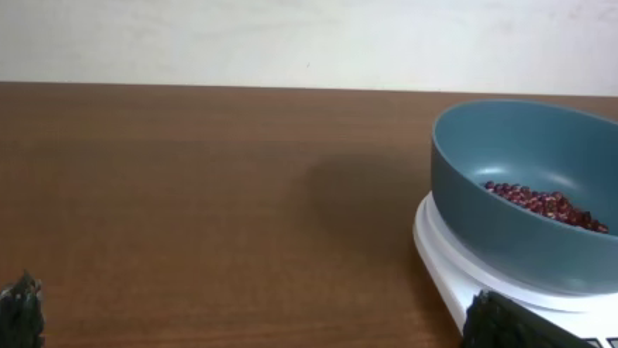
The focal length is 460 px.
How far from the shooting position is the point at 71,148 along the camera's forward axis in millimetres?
442

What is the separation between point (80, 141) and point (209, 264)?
22.7cm

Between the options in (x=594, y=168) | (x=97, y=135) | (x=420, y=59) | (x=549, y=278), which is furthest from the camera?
(x=420, y=59)

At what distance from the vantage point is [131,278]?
0.316 metres

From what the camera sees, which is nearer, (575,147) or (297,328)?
(297,328)

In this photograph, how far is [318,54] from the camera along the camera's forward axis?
610mm

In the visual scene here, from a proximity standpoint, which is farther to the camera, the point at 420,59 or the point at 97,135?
the point at 420,59

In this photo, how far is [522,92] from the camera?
2.282 feet

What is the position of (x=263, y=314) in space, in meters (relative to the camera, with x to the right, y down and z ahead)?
(-0.031, 0.093, 0.306)

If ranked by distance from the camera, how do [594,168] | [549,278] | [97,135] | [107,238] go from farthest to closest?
1. [97,135]
2. [594,168]
3. [107,238]
4. [549,278]

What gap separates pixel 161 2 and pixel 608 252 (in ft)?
1.661

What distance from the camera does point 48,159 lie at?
1.381 feet

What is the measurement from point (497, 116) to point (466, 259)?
133mm

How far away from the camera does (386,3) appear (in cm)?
58.8

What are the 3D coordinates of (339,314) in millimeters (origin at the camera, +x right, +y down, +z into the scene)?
(20, 94, 315)

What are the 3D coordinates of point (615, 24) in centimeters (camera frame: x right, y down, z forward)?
(41.9, -20.6, 65.9)

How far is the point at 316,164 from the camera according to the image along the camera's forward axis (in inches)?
18.60

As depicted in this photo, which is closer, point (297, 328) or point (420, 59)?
point (297, 328)

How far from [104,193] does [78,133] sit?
0.122 metres

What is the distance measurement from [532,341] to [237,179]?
14.38 inches

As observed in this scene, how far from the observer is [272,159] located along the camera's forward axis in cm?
46.8

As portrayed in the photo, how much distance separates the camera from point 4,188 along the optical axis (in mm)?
378

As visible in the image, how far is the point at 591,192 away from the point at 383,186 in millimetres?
165
